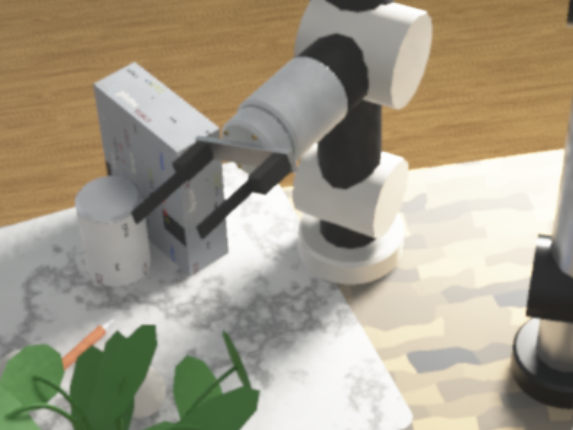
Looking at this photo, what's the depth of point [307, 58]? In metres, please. 1.27
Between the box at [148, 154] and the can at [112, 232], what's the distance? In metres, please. 0.09
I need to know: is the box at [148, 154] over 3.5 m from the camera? Nope.
